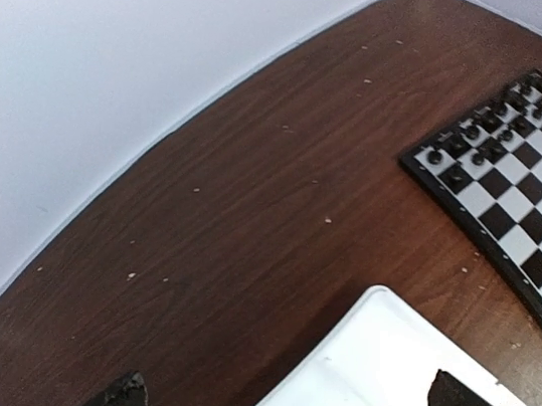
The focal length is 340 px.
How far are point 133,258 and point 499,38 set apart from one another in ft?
2.14

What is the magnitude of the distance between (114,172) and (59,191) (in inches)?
3.89

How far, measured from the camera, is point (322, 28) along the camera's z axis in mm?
553

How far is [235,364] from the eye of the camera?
308mm

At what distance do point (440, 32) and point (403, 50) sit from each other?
8.8cm

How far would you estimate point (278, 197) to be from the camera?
1.287ft

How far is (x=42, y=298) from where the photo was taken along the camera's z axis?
17.04 inches

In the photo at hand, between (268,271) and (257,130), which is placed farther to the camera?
(257,130)

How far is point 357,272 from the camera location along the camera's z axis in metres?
0.32

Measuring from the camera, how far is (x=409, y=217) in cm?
33.1

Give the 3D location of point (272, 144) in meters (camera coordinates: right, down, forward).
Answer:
(0.001, -0.077, 0.437)

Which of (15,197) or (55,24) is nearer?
(55,24)

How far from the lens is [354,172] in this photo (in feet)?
1.24

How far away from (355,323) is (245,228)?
0.16 m

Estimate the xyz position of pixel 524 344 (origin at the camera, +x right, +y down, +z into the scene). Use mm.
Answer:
(233, 128, 231)

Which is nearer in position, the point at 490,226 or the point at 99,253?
the point at 490,226

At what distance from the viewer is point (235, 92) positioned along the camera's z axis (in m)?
0.52

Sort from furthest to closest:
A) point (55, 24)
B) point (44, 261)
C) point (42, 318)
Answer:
point (44, 261)
point (42, 318)
point (55, 24)

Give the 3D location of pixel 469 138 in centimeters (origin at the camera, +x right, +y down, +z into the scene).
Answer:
(22.4, -7.6, 33.6)

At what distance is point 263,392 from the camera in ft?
0.94

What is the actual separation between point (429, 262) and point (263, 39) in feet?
1.45

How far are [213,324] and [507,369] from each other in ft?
0.97

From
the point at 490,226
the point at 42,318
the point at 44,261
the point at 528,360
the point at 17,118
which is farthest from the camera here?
the point at 44,261
